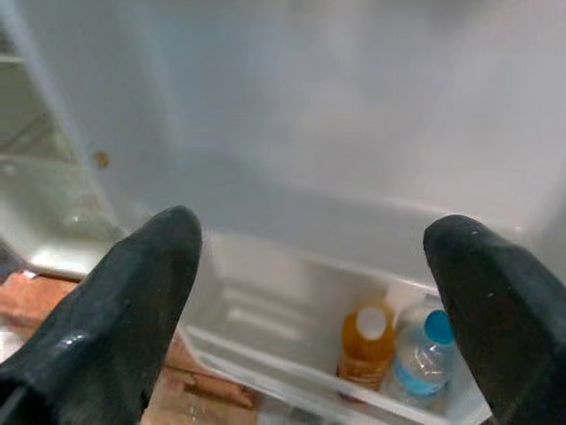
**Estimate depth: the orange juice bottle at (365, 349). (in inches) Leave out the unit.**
15.2

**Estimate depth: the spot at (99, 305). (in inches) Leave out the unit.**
2.3

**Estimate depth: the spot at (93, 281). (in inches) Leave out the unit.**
2.5

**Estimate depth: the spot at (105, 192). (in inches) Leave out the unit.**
11.4

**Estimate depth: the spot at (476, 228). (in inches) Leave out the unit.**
3.3

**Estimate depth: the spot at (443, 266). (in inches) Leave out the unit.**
3.6

